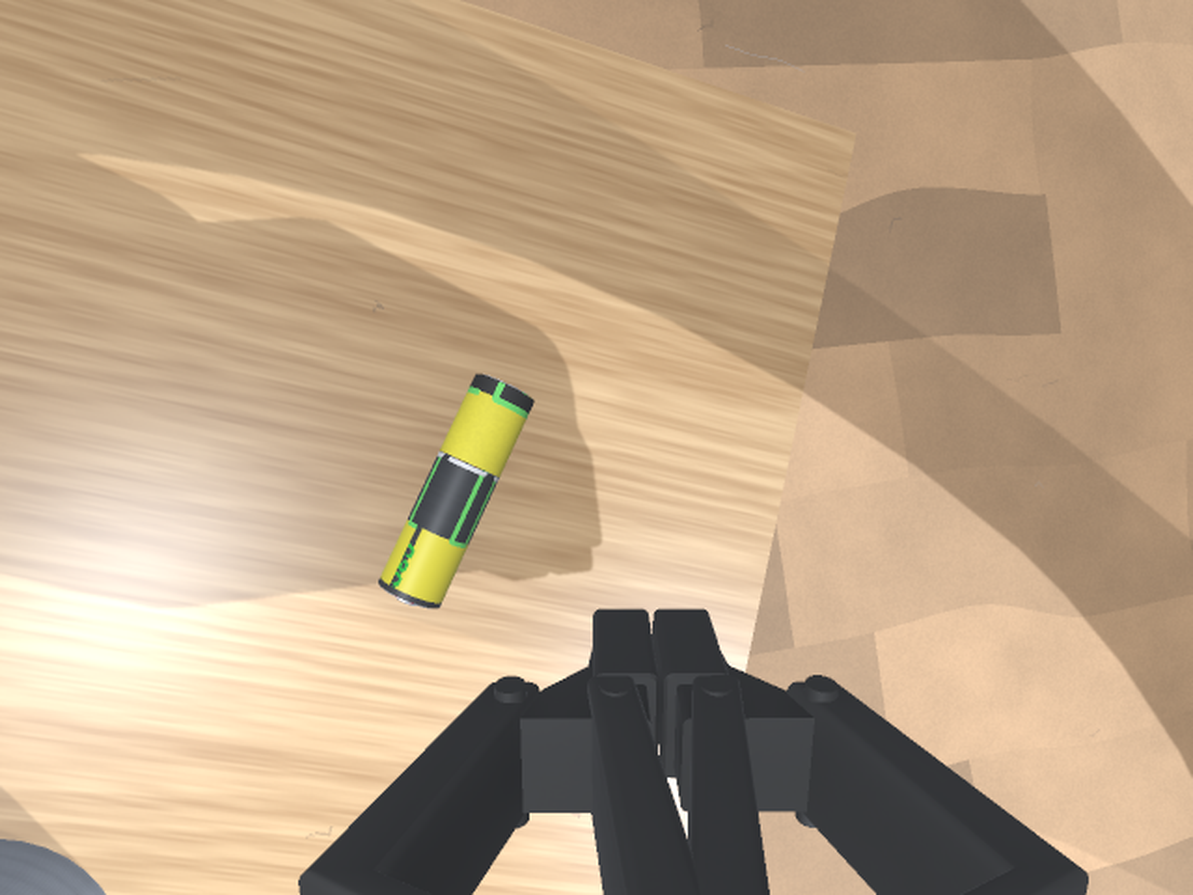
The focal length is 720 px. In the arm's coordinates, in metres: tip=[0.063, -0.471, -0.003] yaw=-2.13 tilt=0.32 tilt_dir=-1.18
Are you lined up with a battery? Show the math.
Battery: pixel (455, 493)
Where the gripper would land: (606, 608)
Error right in the image ~ -0.036 m
Error up in the image ~ 0.028 m
Image right, in the arm's axes = (cos(yaw), sin(yaw)) = (cos(-2.13), sin(-2.13)) = (-0.531, -0.848)
Image up, in the arm's axes = (-sin(yaw), cos(yaw)) = (0.848, -0.531)
Move = error right * image right + error up * image up = -0.036 * (-0.531, -0.848) + 0.028 * (0.848, -0.531) = (0.043, 0.016) m
Goal = tip + move = (0.063, -0.471) + (0.043, 0.016) = (0.106, -0.455) m
Length of the move = sqrt(0.043**2 + 0.016**2) = 0.046 m
Lined up (within 0.02 m)? 0.046 >= 0.02, so no
